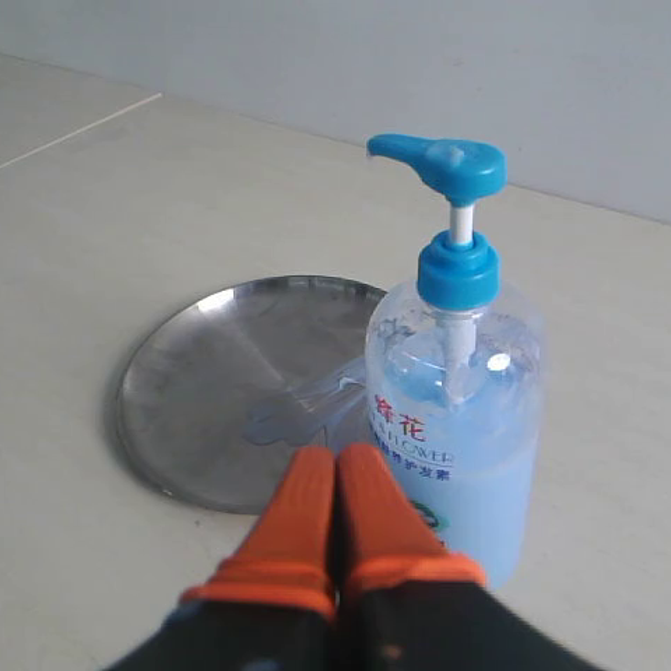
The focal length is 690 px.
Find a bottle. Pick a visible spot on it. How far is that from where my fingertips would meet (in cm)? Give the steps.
Where the fingertips would meet: at (334, 502), depth: about 12.0 cm
Bottle: at (455, 338), depth: about 30.7 cm
Forward = object depth - fingertip depth = 30.7 - 12.0 = 18.7 cm
Right of the fingertips: about 5.6 cm
Down from the fingertips: about -2.0 cm
Total distance = sqrt(forward^2 + right^2 + down^2) = sqrt(18.7^2 + 5.6^2 + (-2.0)^2) = 19.6 cm
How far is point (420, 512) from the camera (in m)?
0.354
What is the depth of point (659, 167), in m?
0.657
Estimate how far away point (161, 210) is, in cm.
79.1
